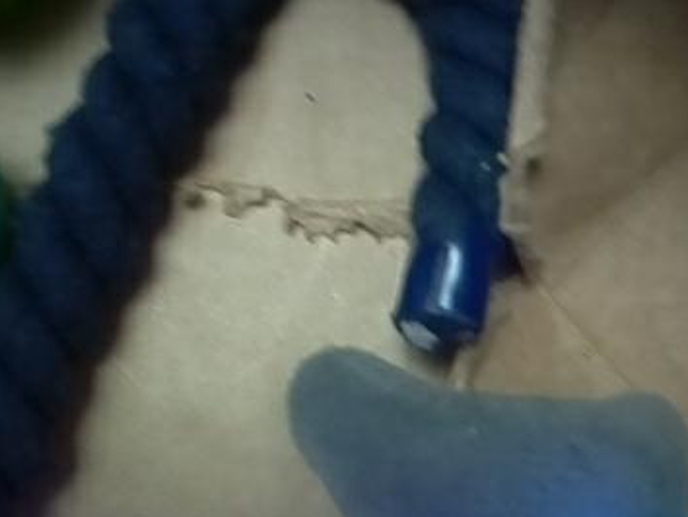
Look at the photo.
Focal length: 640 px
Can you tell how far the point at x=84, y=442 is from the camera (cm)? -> 9.9 centimetres from the camera.
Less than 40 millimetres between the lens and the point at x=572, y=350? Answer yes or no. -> no
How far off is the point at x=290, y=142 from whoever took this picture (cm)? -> 10.9 centimetres, roughly.
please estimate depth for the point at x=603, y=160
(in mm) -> Looks like 101 millimetres.
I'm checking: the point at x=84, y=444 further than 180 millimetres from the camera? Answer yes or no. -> no
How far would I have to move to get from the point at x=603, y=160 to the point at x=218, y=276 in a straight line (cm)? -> About 6.4 centimetres apart.
